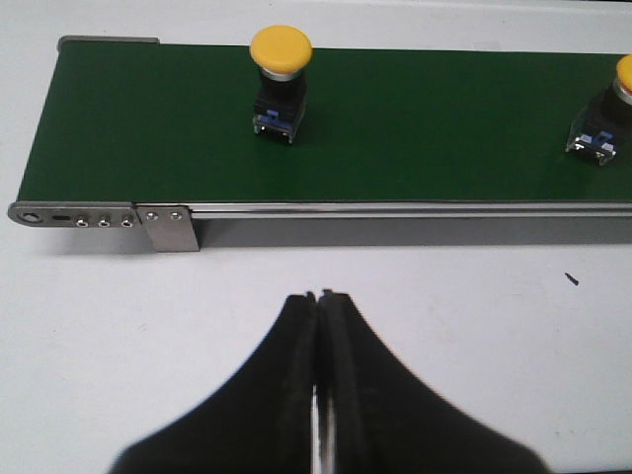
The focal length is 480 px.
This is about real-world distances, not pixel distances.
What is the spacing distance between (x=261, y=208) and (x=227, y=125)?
0.07m

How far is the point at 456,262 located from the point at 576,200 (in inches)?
3.85

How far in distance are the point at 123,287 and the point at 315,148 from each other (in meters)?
0.18

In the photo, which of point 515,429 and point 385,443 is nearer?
point 385,443

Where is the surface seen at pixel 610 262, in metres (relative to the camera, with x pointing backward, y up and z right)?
(-0.404, -0.039, 0.243)

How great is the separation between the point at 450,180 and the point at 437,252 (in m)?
0.07

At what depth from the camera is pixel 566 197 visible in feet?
1.15

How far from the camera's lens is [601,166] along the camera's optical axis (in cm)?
36.7

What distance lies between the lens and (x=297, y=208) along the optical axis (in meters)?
0.33

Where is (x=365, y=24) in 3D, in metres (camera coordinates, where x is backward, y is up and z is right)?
(-0.523, 0.205, 0.053)

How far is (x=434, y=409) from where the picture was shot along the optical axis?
70mm

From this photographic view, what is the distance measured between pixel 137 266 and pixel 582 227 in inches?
14.51

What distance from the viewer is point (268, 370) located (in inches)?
3.28

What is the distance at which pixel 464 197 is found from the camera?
1.130 ft

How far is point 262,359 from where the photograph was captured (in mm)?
88

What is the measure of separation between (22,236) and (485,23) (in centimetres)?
49.7

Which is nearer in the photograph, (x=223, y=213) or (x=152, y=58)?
(x=223, y=213)

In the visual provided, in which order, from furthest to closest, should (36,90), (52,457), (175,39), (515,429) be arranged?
(175,39)
(36,90)
(515,429)
(52,457)

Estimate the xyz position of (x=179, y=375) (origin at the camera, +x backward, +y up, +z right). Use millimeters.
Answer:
(-335, -110, -95)

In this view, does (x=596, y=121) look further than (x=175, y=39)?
No

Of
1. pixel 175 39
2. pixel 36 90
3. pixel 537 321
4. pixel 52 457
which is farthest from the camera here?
pixel 175 39

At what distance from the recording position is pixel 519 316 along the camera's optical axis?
0.37m

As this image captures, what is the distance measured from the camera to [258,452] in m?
0.06
